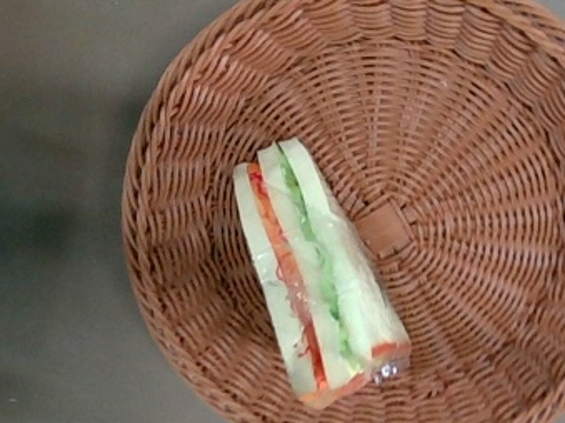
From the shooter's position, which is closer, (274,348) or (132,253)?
(132,253)

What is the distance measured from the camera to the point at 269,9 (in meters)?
0.335

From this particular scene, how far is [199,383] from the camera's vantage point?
0.393 meters

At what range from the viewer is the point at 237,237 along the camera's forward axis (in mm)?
412

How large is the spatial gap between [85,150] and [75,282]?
91mm

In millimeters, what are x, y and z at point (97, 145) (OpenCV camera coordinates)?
(-115, -41, 428)

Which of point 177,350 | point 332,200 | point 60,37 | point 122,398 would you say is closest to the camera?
point 332,200

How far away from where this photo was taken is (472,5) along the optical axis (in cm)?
31.9

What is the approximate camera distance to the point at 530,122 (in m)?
0.362

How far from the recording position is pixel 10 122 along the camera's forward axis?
435mm

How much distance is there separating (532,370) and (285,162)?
0.193 meters

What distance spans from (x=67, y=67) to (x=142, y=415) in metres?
0.242

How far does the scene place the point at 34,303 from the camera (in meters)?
0.464

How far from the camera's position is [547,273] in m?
0.379

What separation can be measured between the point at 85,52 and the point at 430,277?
25.1 centimetres

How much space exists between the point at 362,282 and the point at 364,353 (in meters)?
0.041

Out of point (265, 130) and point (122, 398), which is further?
point (122, 398)

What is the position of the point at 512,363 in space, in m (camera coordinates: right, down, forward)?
(0.143, 0.095, 0.384)

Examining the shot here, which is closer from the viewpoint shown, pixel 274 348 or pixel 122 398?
pixel 274 348

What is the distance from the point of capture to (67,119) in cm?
42.8

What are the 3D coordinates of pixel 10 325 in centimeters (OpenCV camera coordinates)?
(-18.9, 8.1, 47.1)

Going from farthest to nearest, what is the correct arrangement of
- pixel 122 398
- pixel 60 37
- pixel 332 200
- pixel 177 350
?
pixel 122 398
pixel 60 37
pixel 177 350
pixel 332 200

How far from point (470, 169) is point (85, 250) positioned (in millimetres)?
257
